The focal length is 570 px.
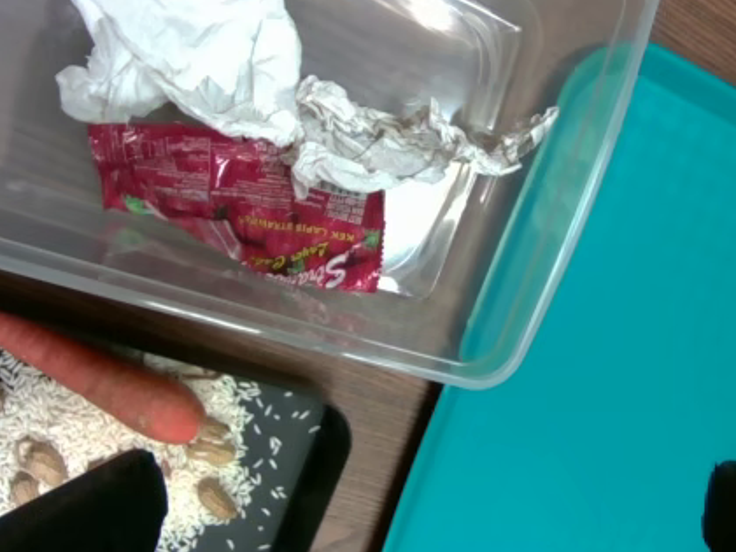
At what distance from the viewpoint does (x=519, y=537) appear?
36.5 centimetres

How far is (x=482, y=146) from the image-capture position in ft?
0.825

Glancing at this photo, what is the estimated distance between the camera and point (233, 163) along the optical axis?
0.274 meters

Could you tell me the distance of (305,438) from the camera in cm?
33.0

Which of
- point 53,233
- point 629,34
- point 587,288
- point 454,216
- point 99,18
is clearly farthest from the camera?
point 587,288

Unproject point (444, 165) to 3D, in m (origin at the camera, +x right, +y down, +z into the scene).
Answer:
(0.037, -0.052, 0.269)

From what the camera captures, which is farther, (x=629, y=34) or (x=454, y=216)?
(x=454, y=216)

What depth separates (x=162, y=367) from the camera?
0.302 metres

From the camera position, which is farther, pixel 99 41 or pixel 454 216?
pixel 454 216

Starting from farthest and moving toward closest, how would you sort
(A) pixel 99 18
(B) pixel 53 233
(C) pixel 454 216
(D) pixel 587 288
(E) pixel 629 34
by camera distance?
1. (D) pixel 587 288
2. (C) pixel 454 216
3. (B) pixel 53 233
4. (A) pixel 99 18
5. (E) pixel 629 34

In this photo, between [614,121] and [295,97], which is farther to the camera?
[295,97]

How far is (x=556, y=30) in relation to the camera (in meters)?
0.301

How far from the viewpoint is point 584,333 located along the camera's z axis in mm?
343

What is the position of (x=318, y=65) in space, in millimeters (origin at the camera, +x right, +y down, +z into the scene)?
(-24, -104, 288)

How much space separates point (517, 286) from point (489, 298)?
82 mm

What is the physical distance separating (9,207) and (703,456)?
0.442 meters

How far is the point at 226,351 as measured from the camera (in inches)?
12.41

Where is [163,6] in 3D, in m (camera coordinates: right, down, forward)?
(-0.083, -0.111, 0.245)

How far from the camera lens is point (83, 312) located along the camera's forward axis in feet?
0.981

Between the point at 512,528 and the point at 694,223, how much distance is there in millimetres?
230

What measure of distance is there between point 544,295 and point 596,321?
0.144 m

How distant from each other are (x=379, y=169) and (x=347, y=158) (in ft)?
0.050

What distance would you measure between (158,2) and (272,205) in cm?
9.5
